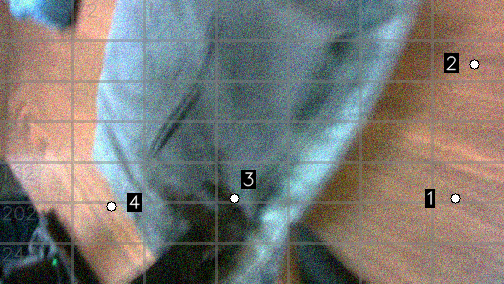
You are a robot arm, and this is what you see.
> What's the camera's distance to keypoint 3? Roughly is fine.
21 cm.
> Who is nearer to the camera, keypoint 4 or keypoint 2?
Keypoint 2.
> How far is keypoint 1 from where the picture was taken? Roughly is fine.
13 cm.
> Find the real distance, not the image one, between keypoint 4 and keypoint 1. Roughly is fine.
38 cm.
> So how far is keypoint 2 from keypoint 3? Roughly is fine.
17 cm.
